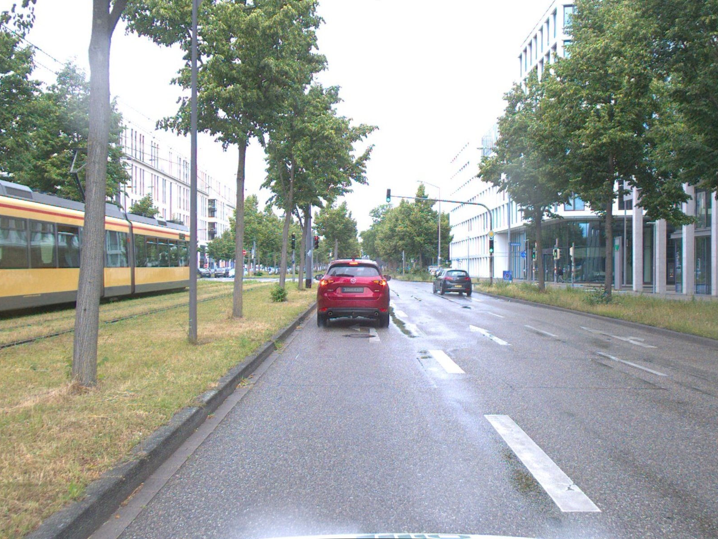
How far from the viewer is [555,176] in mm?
29782

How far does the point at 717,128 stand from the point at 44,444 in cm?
1696

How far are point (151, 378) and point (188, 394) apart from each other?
50.8 inches

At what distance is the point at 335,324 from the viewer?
18.9 meters

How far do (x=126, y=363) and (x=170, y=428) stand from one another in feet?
14.3

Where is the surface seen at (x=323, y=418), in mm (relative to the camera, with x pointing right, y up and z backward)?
(-358, -1437, -7370)

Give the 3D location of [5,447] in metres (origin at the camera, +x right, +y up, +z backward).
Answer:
(-2.62, -1.26, -5.45)

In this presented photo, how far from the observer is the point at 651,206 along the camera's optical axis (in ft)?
87.4

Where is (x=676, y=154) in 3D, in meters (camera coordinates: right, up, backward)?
(8.03, 2.77, -18.15)

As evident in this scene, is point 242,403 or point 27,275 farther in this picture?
point 27,275

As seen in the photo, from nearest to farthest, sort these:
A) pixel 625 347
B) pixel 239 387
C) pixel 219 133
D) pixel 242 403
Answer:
pixel 242 403 → pixel 239 387 → pixel 625 347 → pixel 219 133

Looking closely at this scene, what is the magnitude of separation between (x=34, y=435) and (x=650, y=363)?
9.58m

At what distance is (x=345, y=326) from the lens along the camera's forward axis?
17.8m

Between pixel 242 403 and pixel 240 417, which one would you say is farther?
pixel 242 403

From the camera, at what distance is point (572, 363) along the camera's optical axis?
1172 cm

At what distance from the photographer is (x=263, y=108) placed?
58.4 feet

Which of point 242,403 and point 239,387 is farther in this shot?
point 239,387

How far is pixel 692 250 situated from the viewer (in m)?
44.4

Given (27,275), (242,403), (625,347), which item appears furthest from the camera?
(27,275)

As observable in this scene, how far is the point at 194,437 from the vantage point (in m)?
6.51

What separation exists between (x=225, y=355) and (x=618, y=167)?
23.2m

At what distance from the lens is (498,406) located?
7941 mm

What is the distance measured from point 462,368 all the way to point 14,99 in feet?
73.9
